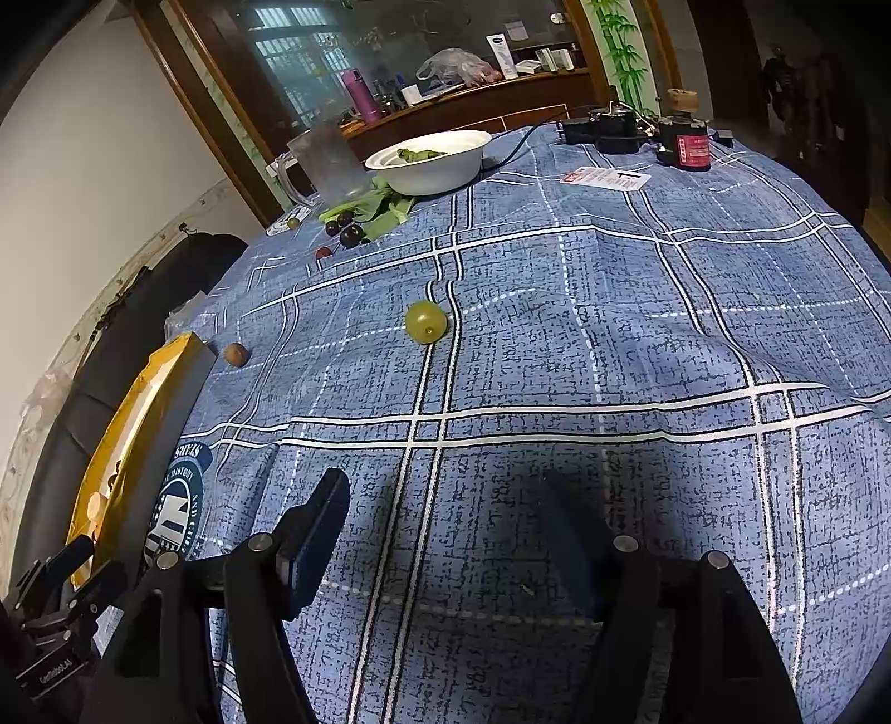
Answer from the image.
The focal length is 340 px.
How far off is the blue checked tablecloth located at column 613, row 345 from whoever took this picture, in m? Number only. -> 0.137
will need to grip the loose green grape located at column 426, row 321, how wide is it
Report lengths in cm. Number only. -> 2.7
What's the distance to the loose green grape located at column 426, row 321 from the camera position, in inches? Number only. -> 7.5
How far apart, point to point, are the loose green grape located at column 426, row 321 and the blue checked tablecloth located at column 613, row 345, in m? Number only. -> 0.101
